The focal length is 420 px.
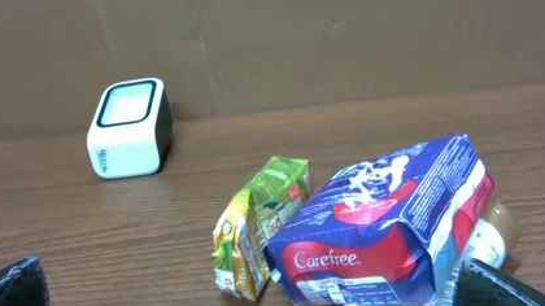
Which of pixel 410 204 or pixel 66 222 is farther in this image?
pixel 66 222

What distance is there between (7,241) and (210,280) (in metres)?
0.251

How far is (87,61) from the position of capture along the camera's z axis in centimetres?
63.0

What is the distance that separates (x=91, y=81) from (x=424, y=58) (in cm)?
49.9

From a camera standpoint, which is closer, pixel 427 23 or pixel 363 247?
pixel 363 247

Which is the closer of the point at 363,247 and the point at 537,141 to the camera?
the point at 363,247

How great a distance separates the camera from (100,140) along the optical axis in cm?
50.3

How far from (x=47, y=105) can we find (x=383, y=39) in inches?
21.38

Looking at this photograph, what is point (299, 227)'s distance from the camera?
0.285m

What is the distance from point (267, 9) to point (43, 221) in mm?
385

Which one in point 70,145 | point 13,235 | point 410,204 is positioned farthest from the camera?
point 70,145

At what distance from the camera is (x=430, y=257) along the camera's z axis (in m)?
0.230

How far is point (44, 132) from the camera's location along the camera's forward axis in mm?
703

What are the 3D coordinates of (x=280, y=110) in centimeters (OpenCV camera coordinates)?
(1.2, -6.4, 63.0)

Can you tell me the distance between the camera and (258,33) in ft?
1.905

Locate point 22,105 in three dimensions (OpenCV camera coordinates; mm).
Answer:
(-425, -80, 685)

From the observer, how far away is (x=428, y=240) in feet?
0.760

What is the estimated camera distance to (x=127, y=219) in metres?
0.444

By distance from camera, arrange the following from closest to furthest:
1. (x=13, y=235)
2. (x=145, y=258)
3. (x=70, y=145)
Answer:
(x=145, y=258) → (x=13, y=235) → (x=70, y=145)

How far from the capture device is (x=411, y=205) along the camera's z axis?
0.787 ft

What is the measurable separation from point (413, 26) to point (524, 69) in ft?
0.520

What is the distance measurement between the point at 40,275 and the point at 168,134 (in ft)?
1.609

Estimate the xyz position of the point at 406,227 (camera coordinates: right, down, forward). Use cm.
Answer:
(7.0, 3.9, 22.8)
